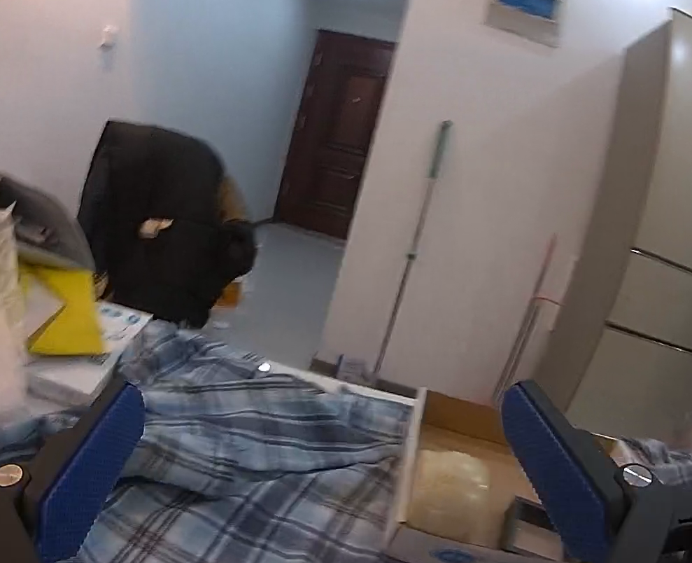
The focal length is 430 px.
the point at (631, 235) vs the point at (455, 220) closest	The point at (631, 235).
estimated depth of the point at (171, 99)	215.6 centimeters.
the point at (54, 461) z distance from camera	6.4 centimeters.
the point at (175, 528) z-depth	22.5 centimeters.
